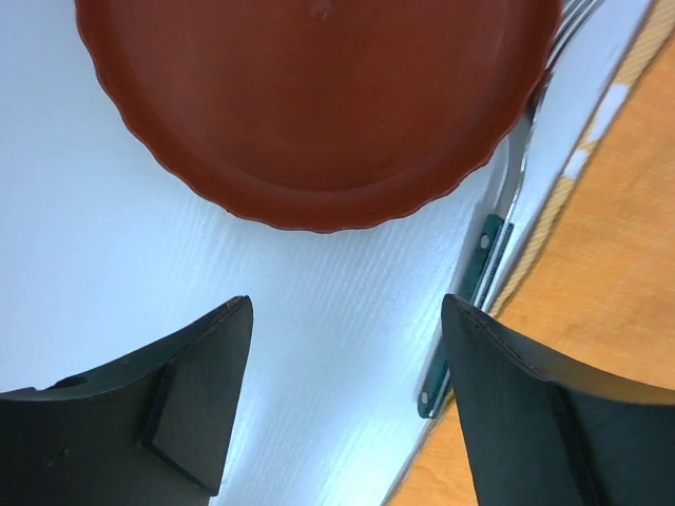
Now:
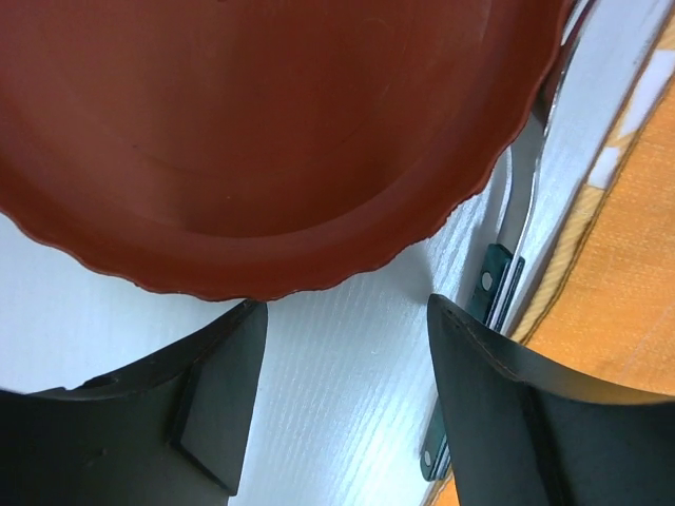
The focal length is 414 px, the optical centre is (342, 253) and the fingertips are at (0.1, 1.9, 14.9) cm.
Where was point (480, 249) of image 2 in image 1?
[481, 218]
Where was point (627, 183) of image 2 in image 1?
[591, 177]
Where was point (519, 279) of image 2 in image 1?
[508, 242]
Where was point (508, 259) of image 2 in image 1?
[501, 224]
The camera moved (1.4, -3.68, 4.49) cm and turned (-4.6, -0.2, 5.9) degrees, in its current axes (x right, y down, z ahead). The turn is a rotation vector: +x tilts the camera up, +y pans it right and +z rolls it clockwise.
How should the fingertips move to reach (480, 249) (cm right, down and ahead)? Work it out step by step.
Match in image 1: (481, 218)
Lens distortion: small
Without the rotation = (481, 218) rotated by (4.6, 0.2, -5.9) degrees = (478, 170)
Parallax in y = 170 - 249 = -79 px
Pixels from centre = 170 - 253 = -83 px
Depth = (focal length · move down - pixels from centre · move ahead) / parallax = (414 · (-3.68) - (-83) · 4.49) / (-79) = (-1523.52 - (-372.67)) / (-79) = -1150.85 / (-79) = 14.6 cm
Right of the camera = (x - centre x) · depth / focal length = (480 - 342) · 14.6 / 414 = 4.9 cm
Down from the camera = (y - centre y) · depth / focal length = (249 - 253) · 14.6 / 414 = -0.1 cm
Offset = (right, down, depth) - fingertips = (4.9, -0.1, 14.6) - (0.1, 1.9, 14.9) = (4.8, -2.0, -0.3) cm
Between the fingers? maybe
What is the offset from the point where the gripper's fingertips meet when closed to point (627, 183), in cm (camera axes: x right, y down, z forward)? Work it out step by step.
Match in image 1: (591, 177)
Lens distortion: small
Without the rotation = (591, 177) rotated by (4.6, 0.2, -5.9) degrees = (587, 116)
Parallax in y = 116 - 183 = -67 px
Pixels from centre = 116 - 253 = -137 px
Depth = (focal length · move down - pixels from centre · move ahead) / parallax = (414 · (-3.68) - (-137) · 4.49) / (-67) = (-1523.52 - (-615.13)) / (-67) = -908.39 / (-67) = 13.6 cm
Right of the camera = (x - centre x) · depth / focal length = (627 - 342) · 13.6 / 414 = 9.4 cm
Down from the camera = (y - centre y) · depth / focal length = (183 - 253) · 13.6 / 414 = -2.3 cm
Offset = (right, down, depth) - fingertips = (9.4, -2.3, 13.6) - (0.1, 1.9, 14.9) = (9.3, -4.2, -1.3) cm
Between the fingers? no
